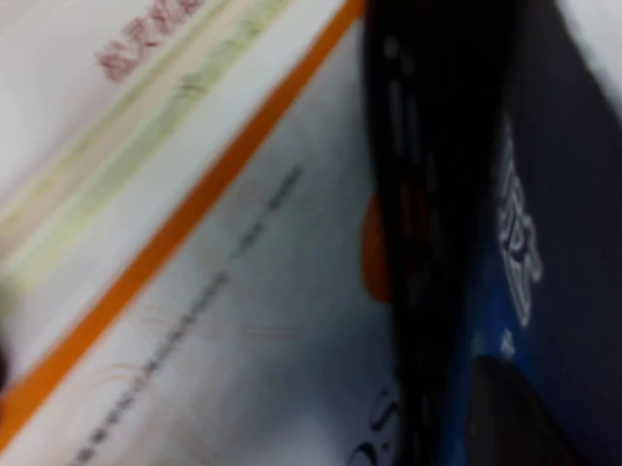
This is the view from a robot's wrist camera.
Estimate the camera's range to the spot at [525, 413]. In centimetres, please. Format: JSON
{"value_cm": 8.8}
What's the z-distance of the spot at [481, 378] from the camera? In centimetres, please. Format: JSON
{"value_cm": 10.4}
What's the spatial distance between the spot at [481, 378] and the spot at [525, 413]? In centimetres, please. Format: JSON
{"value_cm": 1.5}
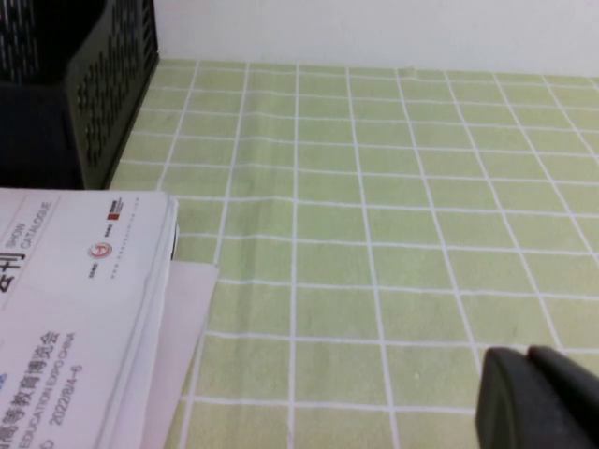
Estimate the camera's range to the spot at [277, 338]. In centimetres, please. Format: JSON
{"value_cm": 29.0}
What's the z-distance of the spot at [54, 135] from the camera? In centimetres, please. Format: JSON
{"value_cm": 29.5}
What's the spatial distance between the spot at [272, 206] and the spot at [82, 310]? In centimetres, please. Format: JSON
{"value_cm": 15.6}
